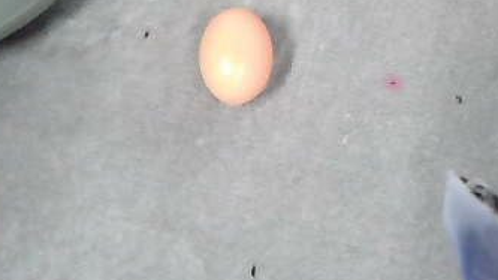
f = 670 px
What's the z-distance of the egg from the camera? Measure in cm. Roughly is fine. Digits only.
37

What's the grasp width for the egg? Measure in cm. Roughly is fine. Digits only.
4

